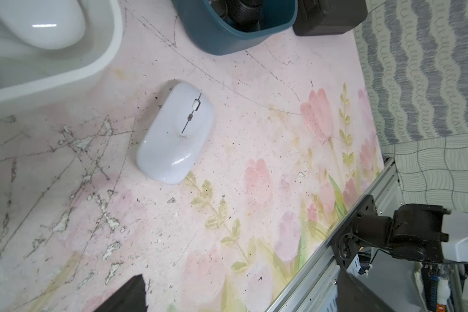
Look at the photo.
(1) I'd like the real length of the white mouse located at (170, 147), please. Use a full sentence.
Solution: In the real world, the longest dimension of the white mouse located at (170, 147) is about 4.2 inches.
